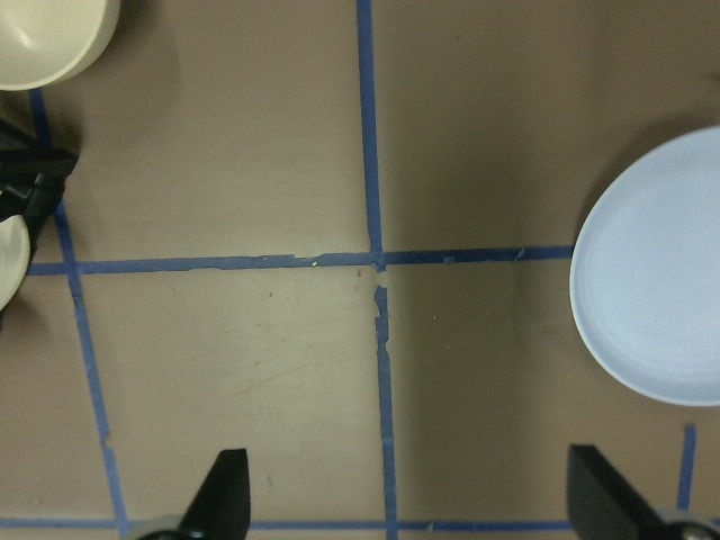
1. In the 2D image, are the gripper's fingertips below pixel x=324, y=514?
No.
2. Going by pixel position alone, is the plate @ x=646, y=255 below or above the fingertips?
Above.
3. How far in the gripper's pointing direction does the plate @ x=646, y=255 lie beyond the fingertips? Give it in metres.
0.250 metres.
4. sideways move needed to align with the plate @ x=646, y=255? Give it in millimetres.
208 millimetres to the right.
